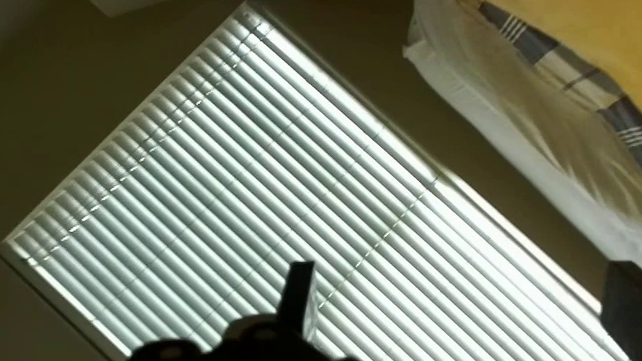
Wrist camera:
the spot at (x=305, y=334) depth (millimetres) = 126
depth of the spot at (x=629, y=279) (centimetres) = 14.0
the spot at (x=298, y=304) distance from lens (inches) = 5.1
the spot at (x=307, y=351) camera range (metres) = 0.108
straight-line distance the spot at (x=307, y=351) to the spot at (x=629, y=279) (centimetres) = 9.3
